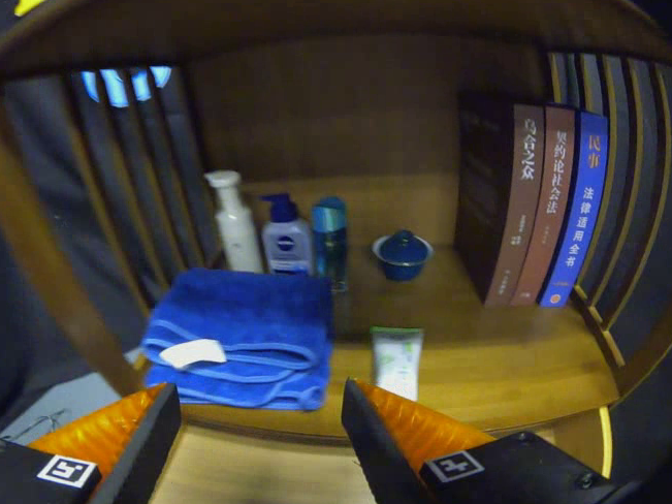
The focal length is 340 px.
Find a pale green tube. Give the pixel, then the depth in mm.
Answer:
(396, 361), 324 mm

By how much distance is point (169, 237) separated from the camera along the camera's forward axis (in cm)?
36.7

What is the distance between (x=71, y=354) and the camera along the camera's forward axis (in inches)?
39.20

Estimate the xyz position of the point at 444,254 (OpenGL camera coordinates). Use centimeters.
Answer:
(17.0, -0.4, -51.0)

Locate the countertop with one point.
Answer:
[502,356]

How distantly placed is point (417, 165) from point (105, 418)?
0.479 m

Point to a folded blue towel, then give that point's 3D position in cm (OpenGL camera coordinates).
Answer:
(244, 336), at (-8.2, -8.9, -29.4)

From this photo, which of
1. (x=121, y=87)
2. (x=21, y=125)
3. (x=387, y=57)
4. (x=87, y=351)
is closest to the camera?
(x=87, y=351)

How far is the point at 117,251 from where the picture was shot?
0.924 ft

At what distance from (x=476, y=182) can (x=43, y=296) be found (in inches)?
19.22

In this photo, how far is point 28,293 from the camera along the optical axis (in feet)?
2.725

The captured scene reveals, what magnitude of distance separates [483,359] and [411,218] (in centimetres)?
27.4

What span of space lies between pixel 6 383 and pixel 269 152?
1322 mm

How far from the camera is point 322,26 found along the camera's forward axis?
11.50 inches

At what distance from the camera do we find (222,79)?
15.82 inches

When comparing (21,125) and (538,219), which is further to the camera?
(21,125)

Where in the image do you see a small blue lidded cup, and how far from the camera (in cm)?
[402, 254], 42.5 cm

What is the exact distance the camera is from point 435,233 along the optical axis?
0.529m

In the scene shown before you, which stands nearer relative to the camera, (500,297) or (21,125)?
(500,297)

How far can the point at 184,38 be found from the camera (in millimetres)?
237

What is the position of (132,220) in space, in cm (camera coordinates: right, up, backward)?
(-21.8, 4.1, -31.8)
